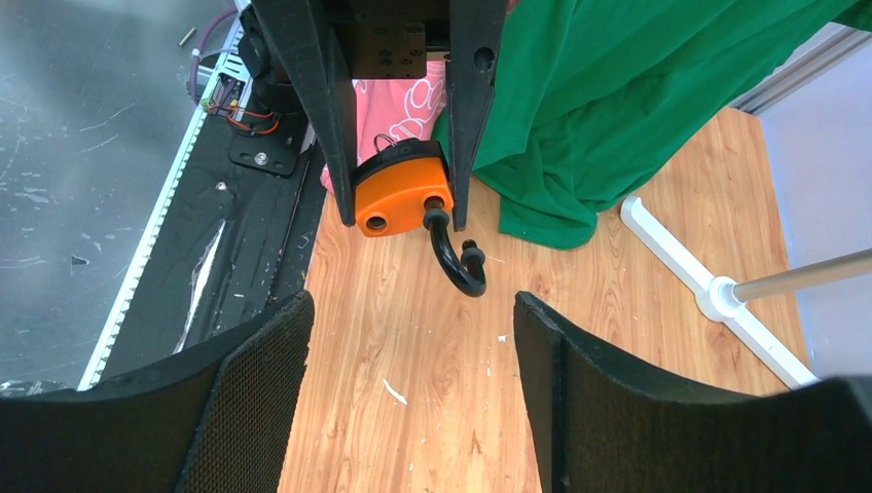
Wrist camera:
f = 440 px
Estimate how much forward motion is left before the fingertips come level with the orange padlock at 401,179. 6.2 centimetres
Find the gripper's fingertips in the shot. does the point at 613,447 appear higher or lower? lower
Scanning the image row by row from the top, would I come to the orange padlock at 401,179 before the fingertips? yes
